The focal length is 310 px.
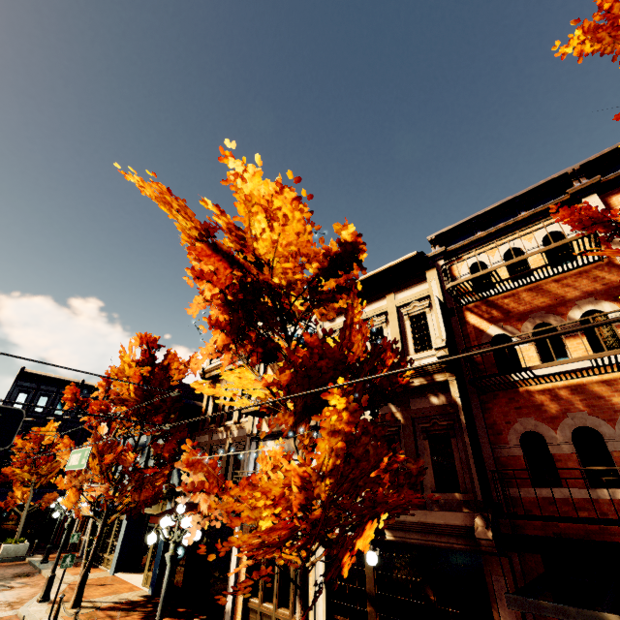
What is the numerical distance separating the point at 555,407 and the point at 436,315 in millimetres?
3616

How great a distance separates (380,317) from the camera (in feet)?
36.8

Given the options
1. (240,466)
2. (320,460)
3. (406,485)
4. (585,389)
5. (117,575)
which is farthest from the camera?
(117,575)

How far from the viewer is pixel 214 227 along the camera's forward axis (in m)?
6.06

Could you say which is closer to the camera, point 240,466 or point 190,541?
point 190,541

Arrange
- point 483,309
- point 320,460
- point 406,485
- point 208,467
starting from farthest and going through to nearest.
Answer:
1. point 483,309
2. point 208,467
3. point 406,485
4. point 320,460

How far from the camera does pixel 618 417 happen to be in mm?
6320

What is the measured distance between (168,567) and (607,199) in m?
14.6

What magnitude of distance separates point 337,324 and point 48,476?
81.5 ft

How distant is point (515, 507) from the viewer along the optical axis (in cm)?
686

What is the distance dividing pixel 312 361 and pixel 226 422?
12.2 m

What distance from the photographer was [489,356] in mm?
8406

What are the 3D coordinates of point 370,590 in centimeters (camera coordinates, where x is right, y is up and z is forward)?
(157, -728, 805)

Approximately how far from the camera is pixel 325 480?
5203 mm

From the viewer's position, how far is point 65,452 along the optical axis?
14.0m

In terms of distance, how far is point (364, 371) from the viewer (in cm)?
639

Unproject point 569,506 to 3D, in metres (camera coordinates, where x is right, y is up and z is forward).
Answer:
(5.28, -3.99, 6.31)

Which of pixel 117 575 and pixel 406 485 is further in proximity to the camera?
pixel 117 575

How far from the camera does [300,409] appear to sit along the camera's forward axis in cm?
604

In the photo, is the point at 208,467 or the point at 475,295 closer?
the point at 208,467

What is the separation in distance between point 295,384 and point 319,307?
1.89m

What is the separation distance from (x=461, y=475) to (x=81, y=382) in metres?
37.1

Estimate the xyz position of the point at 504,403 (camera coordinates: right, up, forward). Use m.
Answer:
(4.87, -2.34, 7.77)
